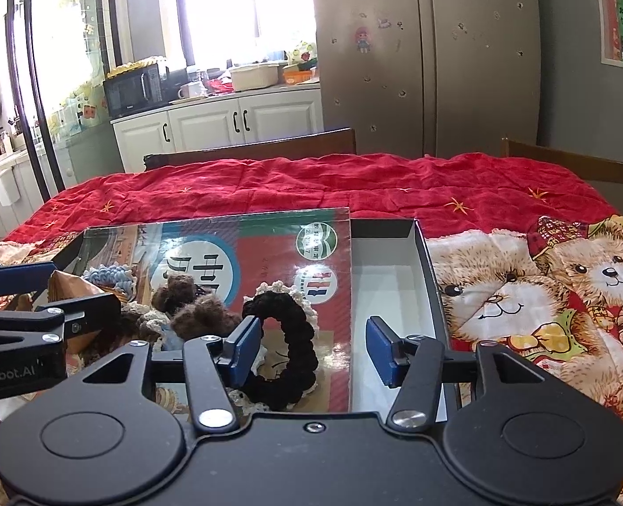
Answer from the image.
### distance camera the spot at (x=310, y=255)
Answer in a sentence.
The camera sees the spot at (x=310, y=255) at a depth of 0.228 meters.

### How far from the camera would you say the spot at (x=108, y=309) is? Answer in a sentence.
The depth of the spot at (x=108, y=309) is 0.146 meters.

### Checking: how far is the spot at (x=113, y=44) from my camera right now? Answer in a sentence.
The estimated depth of the spot at (x=113, y=44) from the camera is 1.627 meters.

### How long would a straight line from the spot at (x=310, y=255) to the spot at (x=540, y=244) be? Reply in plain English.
Straight-line distance, the spot at (x=310, y=255) to the spot at (x=540, y=244): 0.206 meters.

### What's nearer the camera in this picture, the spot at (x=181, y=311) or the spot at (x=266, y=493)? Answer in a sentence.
Of the spot at (x=181, y=311) and the spot at (x=266, y=493), the camera is closer to the spot at (x=266, y=493).

